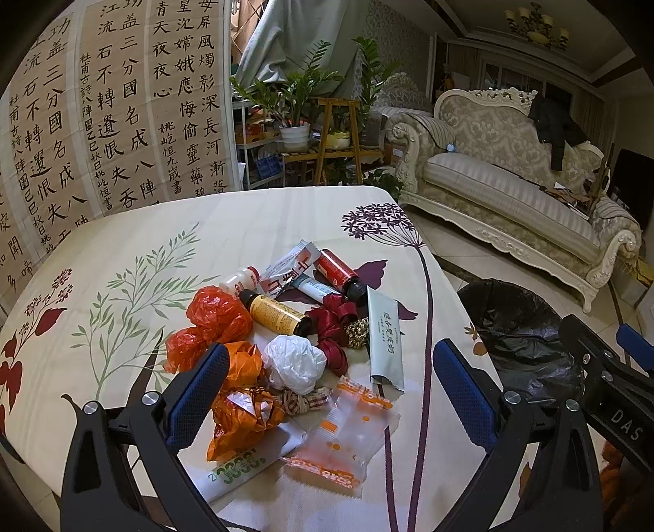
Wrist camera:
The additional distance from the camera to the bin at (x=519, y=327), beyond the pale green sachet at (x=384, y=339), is 185 mm.
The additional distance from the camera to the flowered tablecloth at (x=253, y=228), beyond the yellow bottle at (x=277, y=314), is 139 mm.
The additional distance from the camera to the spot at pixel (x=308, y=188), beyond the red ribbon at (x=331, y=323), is 254 mm.
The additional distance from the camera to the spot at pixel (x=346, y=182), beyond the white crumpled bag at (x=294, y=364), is 1228 mm.
